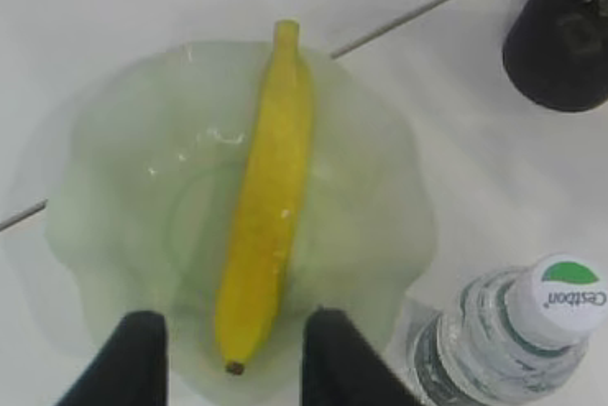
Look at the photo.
How wide must the gripper open to fit around the yellow banana (cm)? No need to be exact. Spell it out.
=> four centimetres
Could you tell me how long the yellow banana is in the real world (cm)? No need to be exact. Spell it out.
=> nineteen centimetres
distance camera the yellow banana
(Unit: cm) No need to be exact. Spell it out.
=> forty-eight centimetres
I'd like the distance from the camera to the pale green plate. (Unit: cm) No need to be exact. Spell it out.
=> fifty-one centimetres
